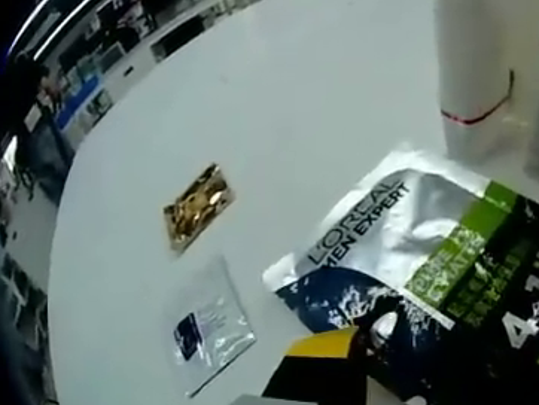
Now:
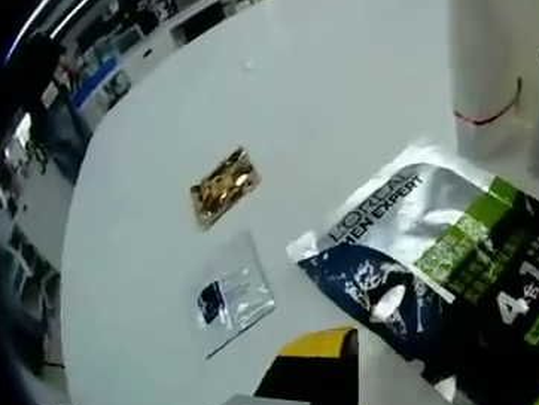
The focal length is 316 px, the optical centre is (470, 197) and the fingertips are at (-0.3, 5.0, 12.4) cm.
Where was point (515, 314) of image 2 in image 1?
[525, 337]
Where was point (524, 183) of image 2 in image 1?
[523, 186]
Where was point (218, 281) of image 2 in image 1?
[194, 314]
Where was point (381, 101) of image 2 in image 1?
[361, 106]
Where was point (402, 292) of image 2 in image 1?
[394, 320]
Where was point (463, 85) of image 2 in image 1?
[452, 81]
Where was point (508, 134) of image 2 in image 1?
[500, 134]
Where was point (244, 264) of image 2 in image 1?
[220, 293]
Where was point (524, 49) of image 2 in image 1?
[517, 38]
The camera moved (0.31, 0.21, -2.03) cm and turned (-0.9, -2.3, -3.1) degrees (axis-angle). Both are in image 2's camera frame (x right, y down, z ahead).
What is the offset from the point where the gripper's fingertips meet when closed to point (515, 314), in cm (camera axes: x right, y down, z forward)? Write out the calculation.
Match in image 1: (525, 337)
Lens distortion: too large to triangulate
Depth ≈ 14.0 cm
Right of the camera ≈ 2.1 cm
Down from the camera ≈ 5.5 cm
From the fingertips = (right, down, depth) - fingertips = (2.1, 5.5, 14.0) - (-0.3, 5.0, 12.4) = (2.4, 0.5, 1.6) cm
Would closing now pinch that exact spot? no
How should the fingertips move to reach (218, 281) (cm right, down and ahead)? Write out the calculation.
Match in image 1: (194, 314)
Lens distortion: too large to triangulate
Depth ≈ 14.7 cm
Right of the camera ≈ -16.0 cm
Down from the camera ≈ 5.4 cm
From the fingertips = (right, down, depth) - fingertips = (-16.0, 5.4, 14.7) - (-0.3, 5.0, 12.4) = (-15.7, 0.4, 2.3) cm
Would closing now pinch that exact spot? no
